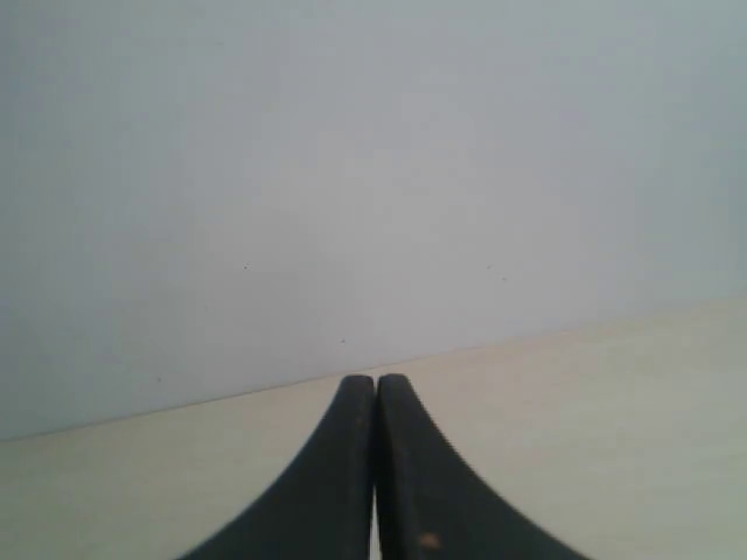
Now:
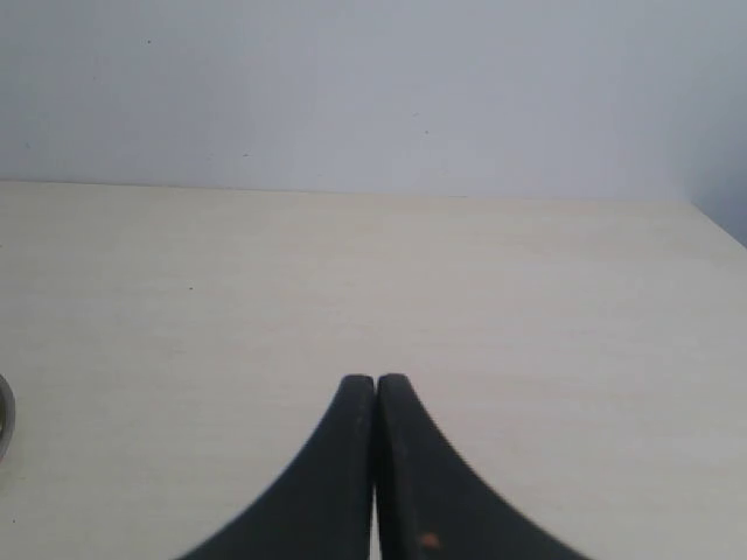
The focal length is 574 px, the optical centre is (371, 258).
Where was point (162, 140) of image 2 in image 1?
[272, 347]
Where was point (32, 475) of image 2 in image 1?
out of view
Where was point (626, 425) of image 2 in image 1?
out of view
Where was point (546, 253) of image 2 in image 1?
[666, 374]
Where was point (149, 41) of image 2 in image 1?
[248, 268]
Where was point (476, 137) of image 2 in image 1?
[556, 273]
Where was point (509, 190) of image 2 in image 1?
[607, 315]
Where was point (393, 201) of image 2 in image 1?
[493, 352]
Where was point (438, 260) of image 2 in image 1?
[552, 407]
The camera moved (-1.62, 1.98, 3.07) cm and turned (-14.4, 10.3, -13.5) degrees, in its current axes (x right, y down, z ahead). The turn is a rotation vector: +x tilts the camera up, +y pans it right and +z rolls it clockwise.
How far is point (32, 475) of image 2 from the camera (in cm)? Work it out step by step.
In image 1: out of view, so can't triangulate
Depth by eye ~ 32.3 cm
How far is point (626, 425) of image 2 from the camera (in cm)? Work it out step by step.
In image 1: out of view, so can't triangulate
Depth by eye ~ 37.6 cm
